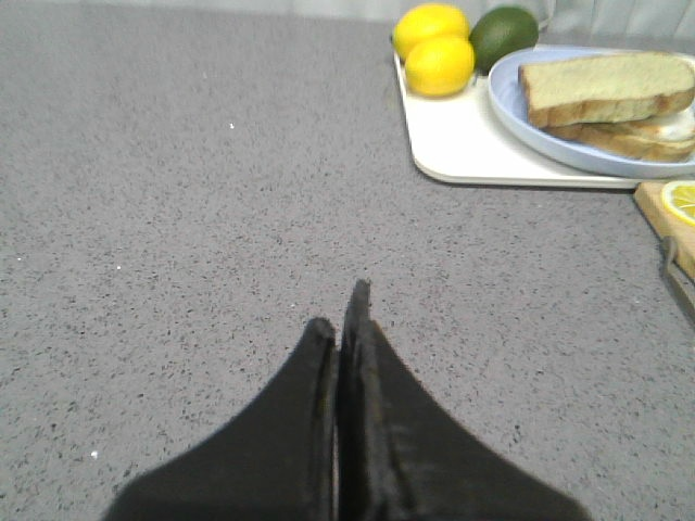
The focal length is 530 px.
**Verify: the surface at (382, 107) has smaller depth from the camera than the surface at (487, 294). Return JSON.**
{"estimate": false}

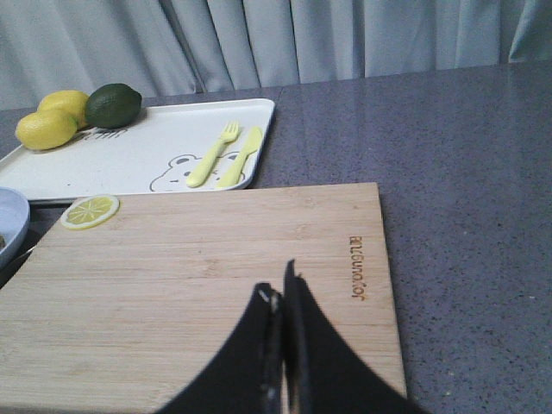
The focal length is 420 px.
**Verify: the surface at (487, 125) has smaller depth from the camera than the surface at (280, 303). Return JSON.**
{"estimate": false}

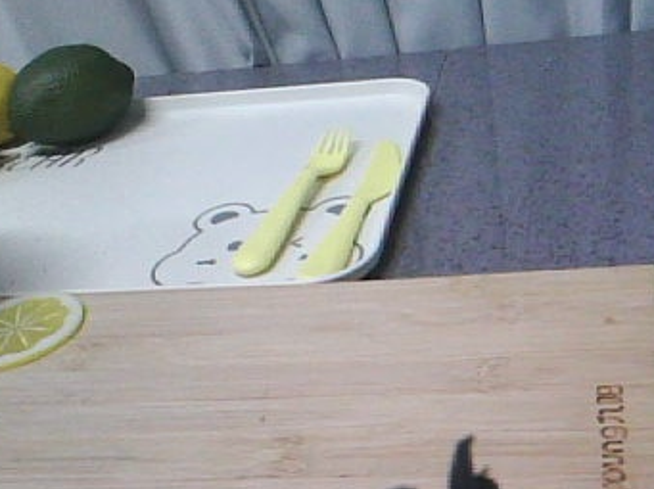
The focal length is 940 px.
**Verify: the surface at (428, 167) has smaller depth from the camera than the surface at (336, 420). Return JSON.**
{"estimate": false}

